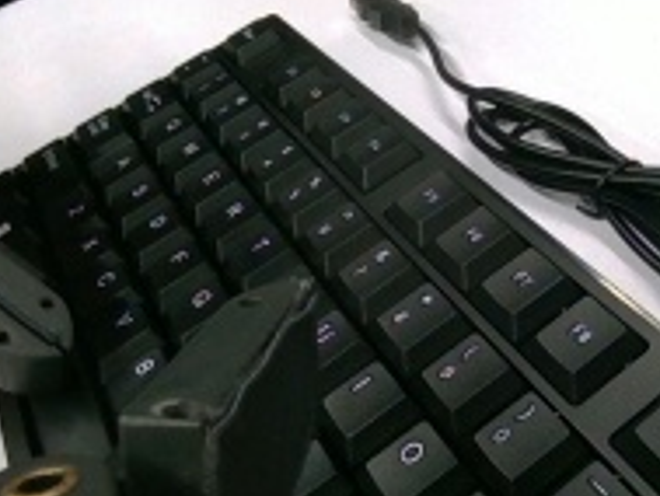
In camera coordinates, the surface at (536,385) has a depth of 0.141 m.
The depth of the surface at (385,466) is 0.139 m.
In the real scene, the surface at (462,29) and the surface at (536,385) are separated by 0.168 m, point to point.
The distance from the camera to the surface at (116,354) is 0.190 m.
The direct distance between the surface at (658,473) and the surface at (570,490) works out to 0.015 m.
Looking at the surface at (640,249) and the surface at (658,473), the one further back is the surface at (640,249).
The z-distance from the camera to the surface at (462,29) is 0.271 m.
